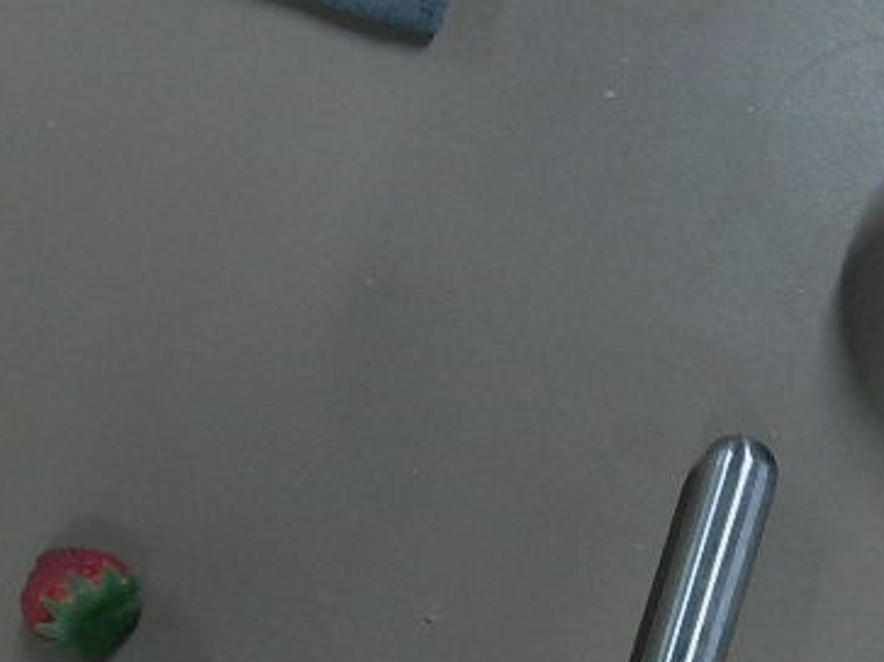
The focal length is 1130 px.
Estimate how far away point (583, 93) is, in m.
0.371
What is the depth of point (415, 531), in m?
0.356
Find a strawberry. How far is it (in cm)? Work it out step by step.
Position in the image: (84, 592)
Opposite edges: (32, 574), (134, 625)
Span in the image = √((134 - 32)² + (625 - 574)²) = 114 px
Physical span ≈ 3.2 cm
Distance = focal length × physical span / span in the image = 1130 × 3.2 / 114 = 31.7 cm
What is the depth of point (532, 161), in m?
0.368
